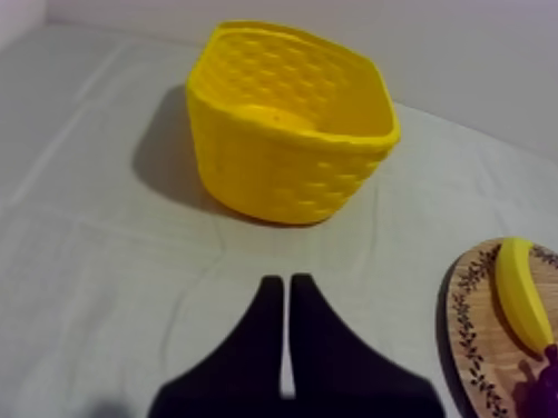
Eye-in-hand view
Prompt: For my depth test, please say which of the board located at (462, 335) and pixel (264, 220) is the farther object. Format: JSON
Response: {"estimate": "pixel (264, 220)"}

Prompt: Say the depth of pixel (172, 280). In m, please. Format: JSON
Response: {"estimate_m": 0.335}

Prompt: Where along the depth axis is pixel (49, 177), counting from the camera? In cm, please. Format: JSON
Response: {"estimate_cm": 38.4}

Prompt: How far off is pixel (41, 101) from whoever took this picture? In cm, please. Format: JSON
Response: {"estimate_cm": 47.4}

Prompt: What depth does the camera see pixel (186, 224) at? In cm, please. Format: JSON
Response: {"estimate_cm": 38.7}

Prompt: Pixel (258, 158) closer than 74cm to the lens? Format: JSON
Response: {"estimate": true}

